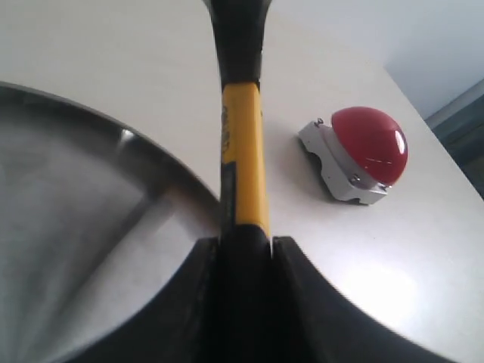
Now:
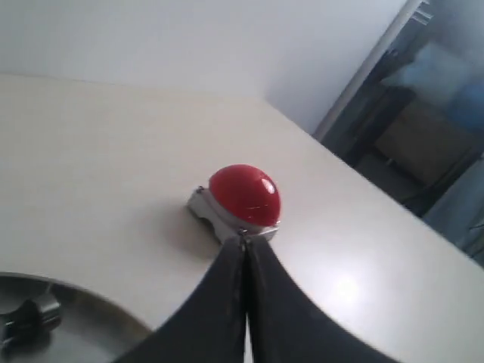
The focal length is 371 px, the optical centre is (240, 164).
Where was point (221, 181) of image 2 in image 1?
[348, 118]
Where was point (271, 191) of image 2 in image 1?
[401, 149]
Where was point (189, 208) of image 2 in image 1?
[299, 139]
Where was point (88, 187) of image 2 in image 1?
[209, 79]
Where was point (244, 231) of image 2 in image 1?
[357, 180]
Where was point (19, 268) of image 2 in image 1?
[135, 125]
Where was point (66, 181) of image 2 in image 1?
[190, 64]
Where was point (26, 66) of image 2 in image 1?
out of view
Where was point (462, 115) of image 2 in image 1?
out of view
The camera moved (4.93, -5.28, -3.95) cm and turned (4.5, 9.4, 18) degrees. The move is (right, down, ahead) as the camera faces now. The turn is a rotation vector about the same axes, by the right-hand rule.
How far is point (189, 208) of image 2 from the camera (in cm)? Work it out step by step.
Match in image 1: (299, 139)
Lens distortion: small
With the camera's turn undone = (299, 139) rotated by (-4.5, -9.4, -18) degrees = (233, 161)
Shift in y = 161 - 208 = -47 px
Pixels from centre = 161 - 164 = -3 px
Depth = (focal length × move down - pixels from centre × move ahead) / shift = (371 × (-5.28) - (-3) × (-3.95)) / (-47) = (-1958.88 - 11.85) / (-47) = -1970.73 / (-47) = 41.9 cm
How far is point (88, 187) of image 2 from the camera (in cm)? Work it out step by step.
Match in image 1: (209, 79)
Lens distortion: small
With the camera's turn undone = (209, 79) rotated by (-4.5, -9.4, -18) degrees = (127, 130)
Shift in y = 130 - 187 = -57 px
Pixels from centre = 130 - 164 = -34 px
Depth = (focal length × move down - pixels from centre × move ahead) / shift = (371 × (-5.28) - (-34) × (-3.95)) / (-57) = (-1958.88 - 134.3) / (-57) = -2093.18 / (-57) = 36.7 cm
